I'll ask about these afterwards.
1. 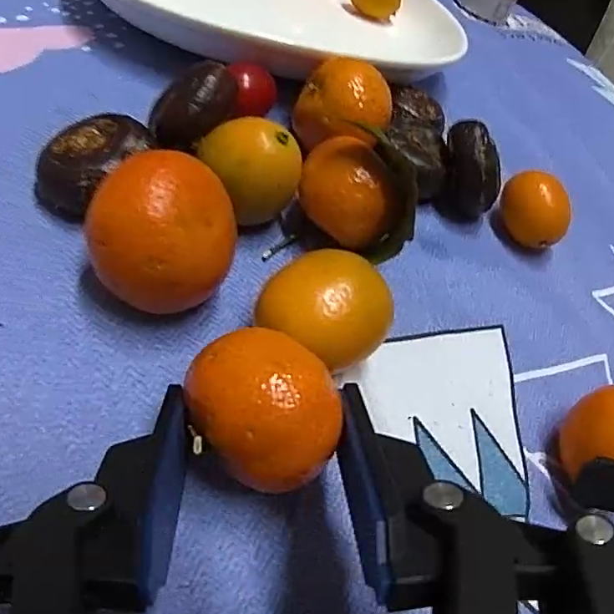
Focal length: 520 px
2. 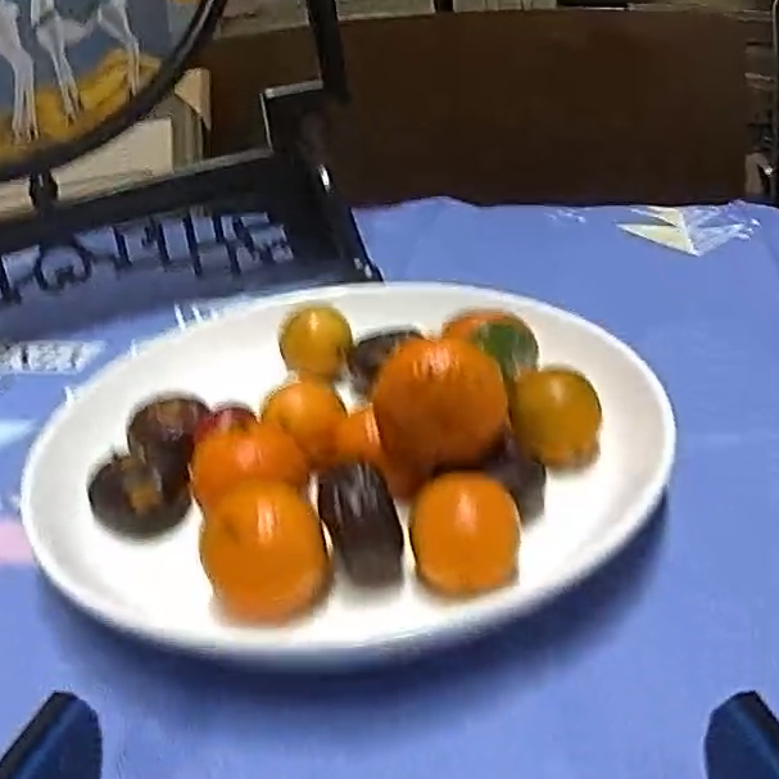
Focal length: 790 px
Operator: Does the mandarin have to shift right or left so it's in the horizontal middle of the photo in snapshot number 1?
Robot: right
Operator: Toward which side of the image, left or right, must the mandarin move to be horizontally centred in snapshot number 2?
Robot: right
